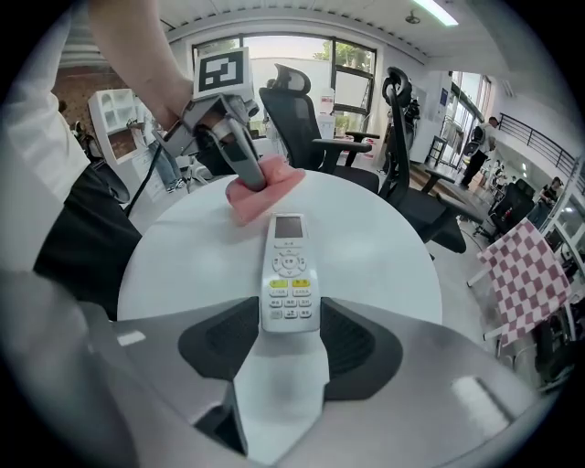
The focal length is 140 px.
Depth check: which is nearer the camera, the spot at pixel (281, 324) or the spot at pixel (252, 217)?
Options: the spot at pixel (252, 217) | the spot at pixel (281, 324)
the spot at pixel (281, 324)
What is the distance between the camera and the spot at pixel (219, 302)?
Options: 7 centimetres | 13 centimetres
13 centimetres
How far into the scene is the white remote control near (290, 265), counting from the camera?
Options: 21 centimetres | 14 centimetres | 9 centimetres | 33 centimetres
14 centimetres
